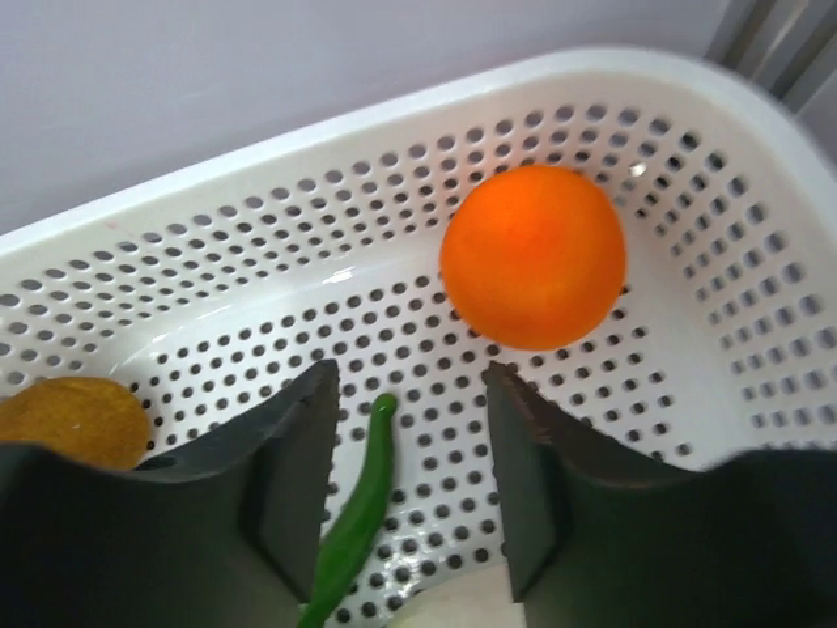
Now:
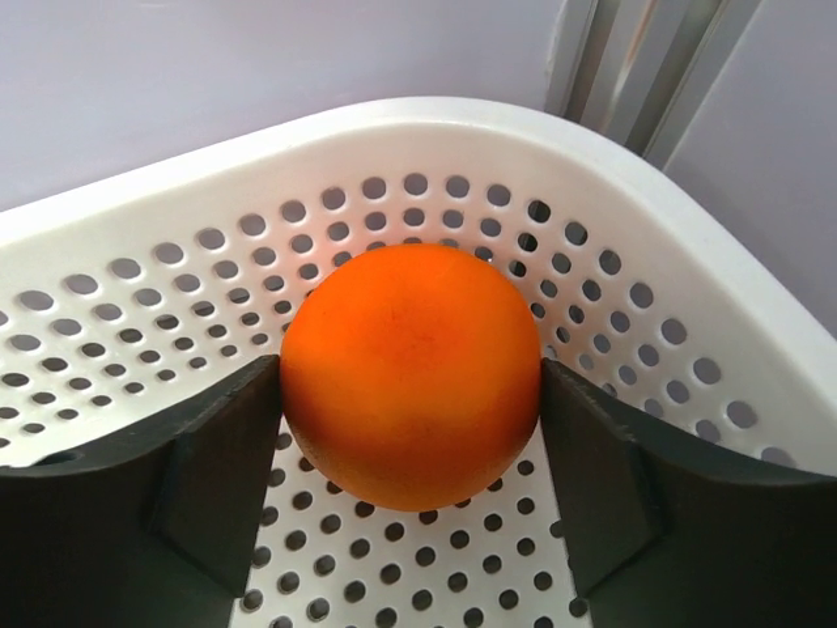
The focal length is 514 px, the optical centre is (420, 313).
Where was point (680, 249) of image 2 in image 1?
[791, 181]
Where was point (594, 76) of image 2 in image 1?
[756, 35]
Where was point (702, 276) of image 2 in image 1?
[802, 203]
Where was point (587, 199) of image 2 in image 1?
[728, 136]
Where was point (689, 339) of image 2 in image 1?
[784, 247]
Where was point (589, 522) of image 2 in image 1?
on the gripper
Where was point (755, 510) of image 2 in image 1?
on the gripper
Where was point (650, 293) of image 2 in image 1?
[763, 211]
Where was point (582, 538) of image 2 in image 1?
on the gripper
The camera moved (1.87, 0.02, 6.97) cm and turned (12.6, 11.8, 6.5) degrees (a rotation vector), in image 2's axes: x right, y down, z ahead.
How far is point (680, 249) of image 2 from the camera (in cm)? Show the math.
Same point in image 1: (791, 181)
Lens distortion: small
Without the rotation = (791, 181) rotated by (-12.6, -11.8, -6.5) degrees = (631, 275)
Parallax in x = 631 - 680 = -49 px
Pixels from centre = 631 - 420 = 211 px
Depth = (focal length * move right - pixels from centre * move ahead) / parallax = (514 * 1.87 - 211 * 6.97) / (-49) = (961.18 - 1470.67) / (-49) = -509.49 / (-49) = 10.4 cm
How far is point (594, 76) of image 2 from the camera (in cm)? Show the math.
Same point in image 1: (756, 35)
Lens distortion: small
Without the rotation = (756, 35) rotated by (-12.6, -11.8, -6.5) degrees = (579, 162)
Parallax in y = 162 - 76 = 86 px
Pixels from centre = 162 - 313 = -151 px
Depth = (focal length * move down - pixels from centre * move ahead) / parallax = (514 * 0.02 - (-151) * 6.97) / 86 = (10.28 - (-1052.47)) / 86 = 1062.75 / 86 = 12.4 cm
